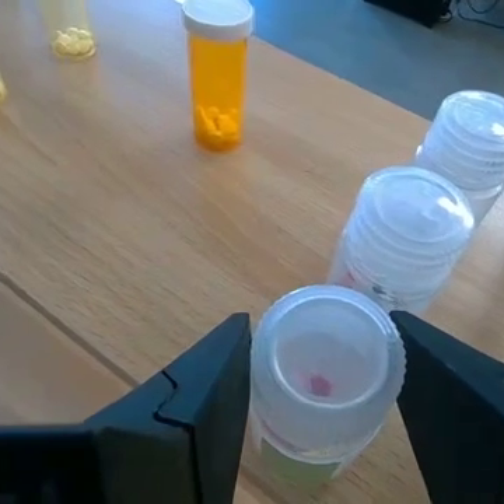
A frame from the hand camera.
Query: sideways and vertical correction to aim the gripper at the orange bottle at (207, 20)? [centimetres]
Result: 3.8 cm left and 7.7 cm up
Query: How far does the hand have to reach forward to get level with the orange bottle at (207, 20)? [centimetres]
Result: approx. 8.6 cm
